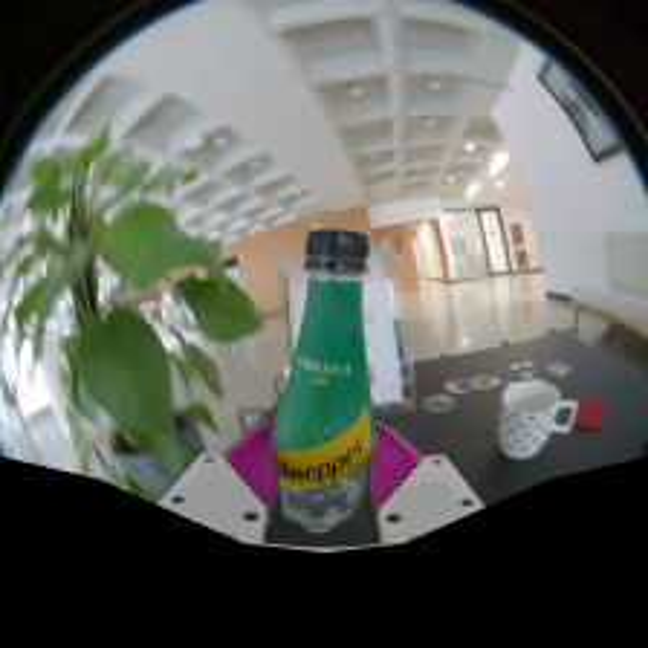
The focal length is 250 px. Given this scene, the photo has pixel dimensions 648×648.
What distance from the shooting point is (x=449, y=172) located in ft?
16.534

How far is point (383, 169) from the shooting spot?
4652 mm

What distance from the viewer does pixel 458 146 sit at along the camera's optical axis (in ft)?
12.031

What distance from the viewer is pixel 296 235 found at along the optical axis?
753.6 centimetres

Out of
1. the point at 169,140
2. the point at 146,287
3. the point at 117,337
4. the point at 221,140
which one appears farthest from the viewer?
the point at 221,140

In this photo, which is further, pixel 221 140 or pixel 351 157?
pixel 351 157

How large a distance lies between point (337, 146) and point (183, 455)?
169.73 inches

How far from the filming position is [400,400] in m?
0.443

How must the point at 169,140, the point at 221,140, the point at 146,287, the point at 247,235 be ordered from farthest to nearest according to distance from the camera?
the point at 247,235 → the point at 221,140 → the point at 169,140 → the point at 146,287

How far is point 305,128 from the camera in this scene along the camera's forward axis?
269.0cm

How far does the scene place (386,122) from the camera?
3.164 meters

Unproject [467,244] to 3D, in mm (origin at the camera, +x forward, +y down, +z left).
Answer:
(6458, -2368, -4281)

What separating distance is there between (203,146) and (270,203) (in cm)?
295.5

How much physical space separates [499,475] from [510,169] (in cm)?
677.6

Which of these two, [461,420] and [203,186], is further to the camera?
[203,186]

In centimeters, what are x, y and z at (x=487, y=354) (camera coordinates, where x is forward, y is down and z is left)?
(58.5, 8.5, -44.6)

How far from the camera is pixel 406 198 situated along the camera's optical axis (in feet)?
21.959

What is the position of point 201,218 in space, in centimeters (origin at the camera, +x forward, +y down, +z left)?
(531.7, -258.5, 303.7)

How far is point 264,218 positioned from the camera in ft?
21.688

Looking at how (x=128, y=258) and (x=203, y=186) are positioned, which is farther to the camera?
(x=203, y=186)

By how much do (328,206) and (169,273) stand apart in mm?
6889

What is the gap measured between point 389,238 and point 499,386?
284.33 inches

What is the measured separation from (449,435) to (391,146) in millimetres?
4819
